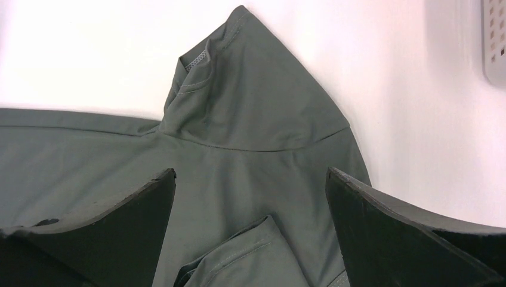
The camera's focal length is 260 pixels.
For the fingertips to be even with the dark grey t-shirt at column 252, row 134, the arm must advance 81 mm.
